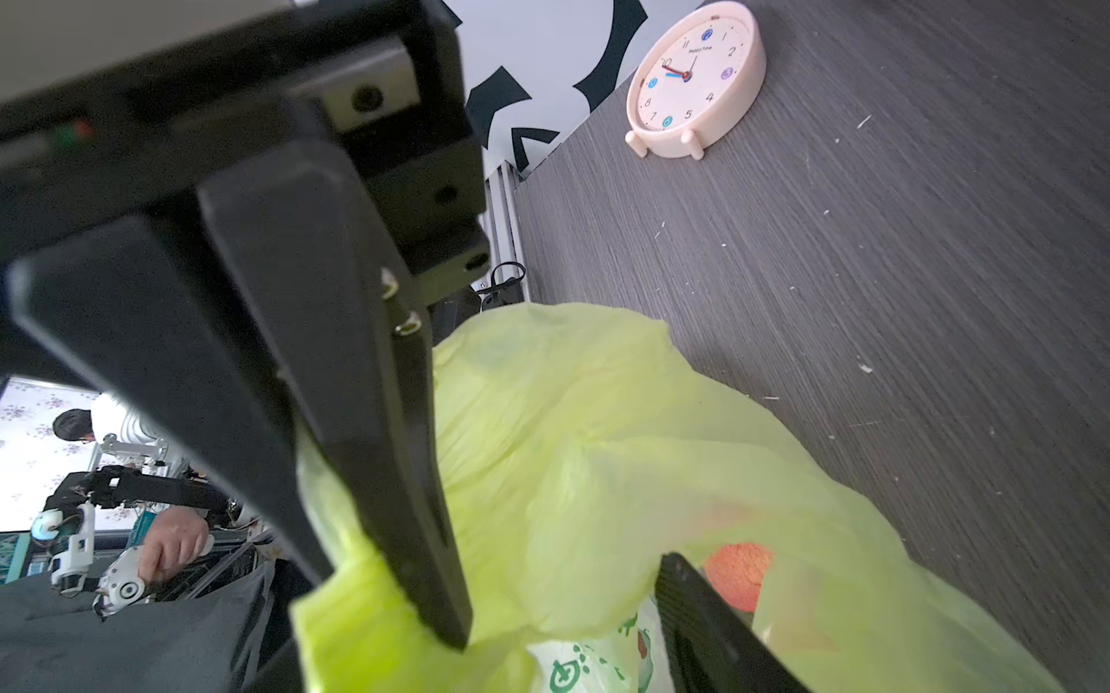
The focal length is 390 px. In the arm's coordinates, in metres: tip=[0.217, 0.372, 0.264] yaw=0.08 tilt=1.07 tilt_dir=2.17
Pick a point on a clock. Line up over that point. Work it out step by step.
Clock: pixel (703, 68)
Spot straight below the gripper: (537, 571)
Offset right in the image ≈ 0.025 m
Offset up in the image ≈ 0.380 m
Image right, in the arm's axes = (cos(yaw), sin(yaw)) = (cos(0.08), sin(0.08)) = (0.997, 0.080)
Image up, in the arm's axes = (-sin(yaw), cos(yaw)) = (-0.080, 0.997)
Move = offset right · image right + offset up · image up = 0.025 · (0.997, 0.080) + 0.380 · (-0.080, 0.997) = (-0.005, 0.381) m
New position = tip + move = (0.217, 0.372) + (-0.005, 0.381) = (0.212, 0.753) m
Length of the move = √((-0.005)² + 0.381²) = 0.381 m
Already lined up (within 0.02 m)? 0.381 ≥ 0.02, so no
